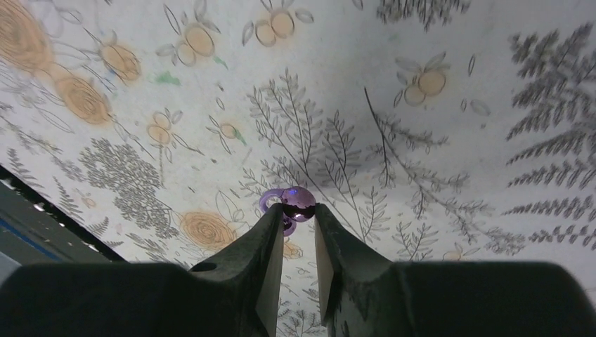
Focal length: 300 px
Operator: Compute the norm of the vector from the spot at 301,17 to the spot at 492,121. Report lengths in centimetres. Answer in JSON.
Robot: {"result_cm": 8.5}
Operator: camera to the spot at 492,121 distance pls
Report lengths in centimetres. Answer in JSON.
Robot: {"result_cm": 12.0}
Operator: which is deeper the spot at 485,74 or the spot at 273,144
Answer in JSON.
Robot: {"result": "spot at 273,144"}
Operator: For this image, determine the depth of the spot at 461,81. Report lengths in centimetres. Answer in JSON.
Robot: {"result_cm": 11.3}
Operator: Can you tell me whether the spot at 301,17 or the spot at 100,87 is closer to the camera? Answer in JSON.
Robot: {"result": "spot at 301,17"}
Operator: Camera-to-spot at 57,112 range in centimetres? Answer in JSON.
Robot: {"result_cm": 16.9}
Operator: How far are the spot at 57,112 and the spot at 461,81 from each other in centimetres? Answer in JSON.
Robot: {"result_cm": 20.5}
